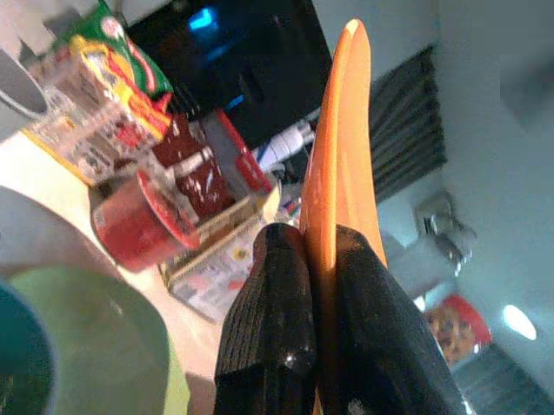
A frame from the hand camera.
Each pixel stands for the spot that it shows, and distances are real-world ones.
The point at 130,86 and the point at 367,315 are 49 cm apart.
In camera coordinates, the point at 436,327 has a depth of 59 cm.
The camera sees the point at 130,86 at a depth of 47 cm.
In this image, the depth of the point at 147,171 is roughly 50 cm.
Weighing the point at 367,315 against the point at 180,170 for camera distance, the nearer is the point at 367,315.
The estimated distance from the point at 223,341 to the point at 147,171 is 47 cm.
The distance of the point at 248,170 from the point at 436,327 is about 41 cm.
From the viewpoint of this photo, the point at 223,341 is 6 cm away.
